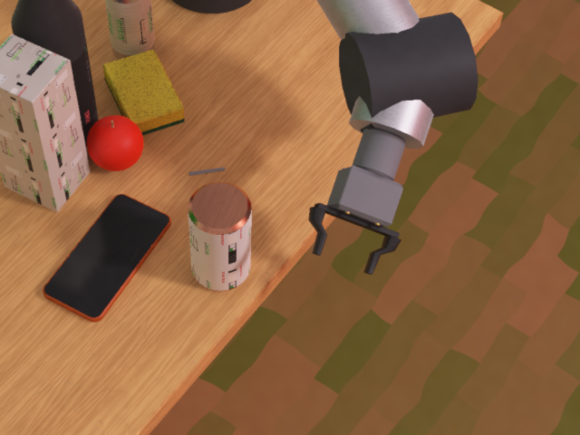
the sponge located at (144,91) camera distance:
1.39 m
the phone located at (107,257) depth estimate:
1.27 m
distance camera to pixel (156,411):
1.18 m
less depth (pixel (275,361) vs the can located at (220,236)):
the can located at (220,236)
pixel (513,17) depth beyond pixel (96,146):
1.24 m
